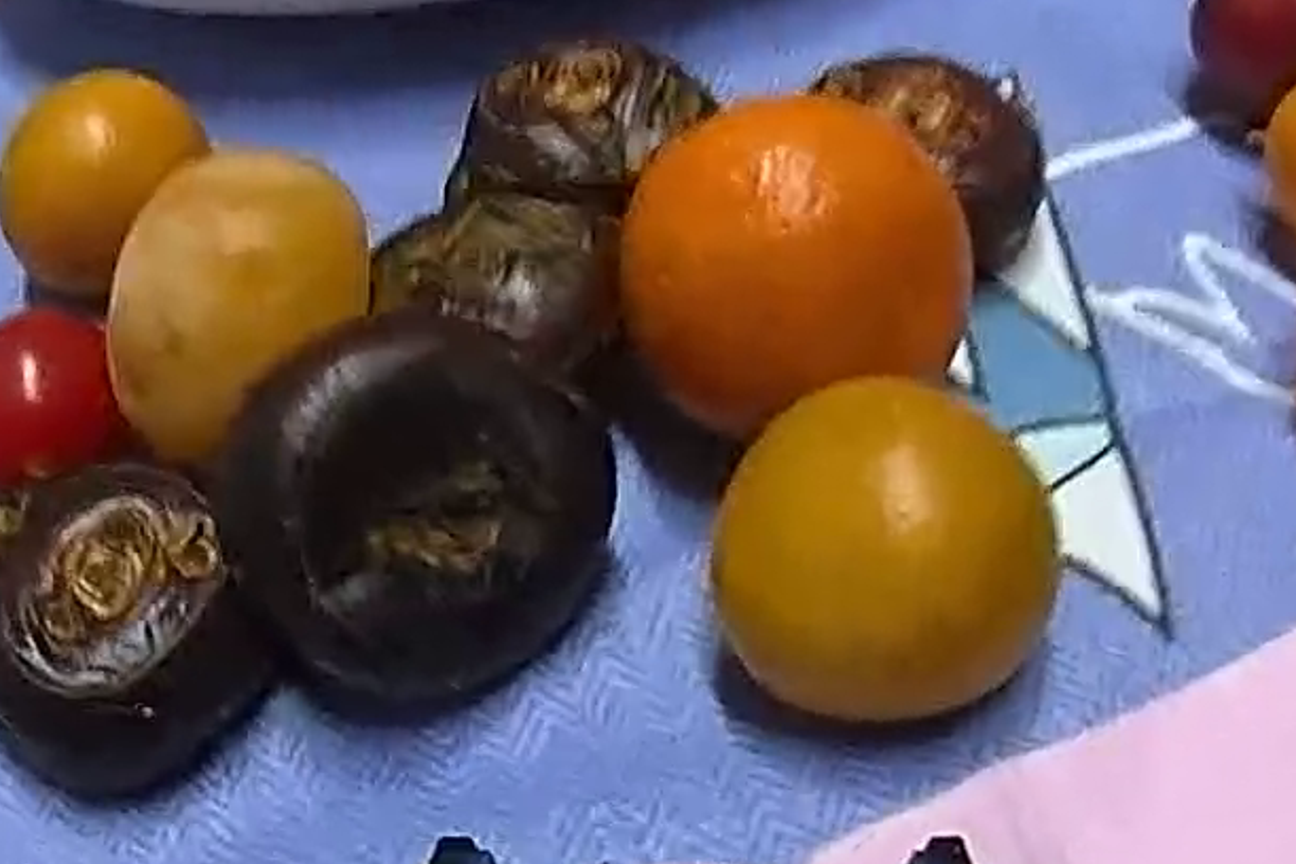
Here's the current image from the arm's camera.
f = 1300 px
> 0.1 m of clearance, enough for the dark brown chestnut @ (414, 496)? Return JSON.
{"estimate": true}
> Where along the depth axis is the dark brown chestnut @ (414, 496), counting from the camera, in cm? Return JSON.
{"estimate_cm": 13.6}
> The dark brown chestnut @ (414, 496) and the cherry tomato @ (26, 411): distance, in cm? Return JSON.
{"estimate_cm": 6.2}
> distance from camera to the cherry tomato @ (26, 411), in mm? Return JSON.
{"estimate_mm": 154}
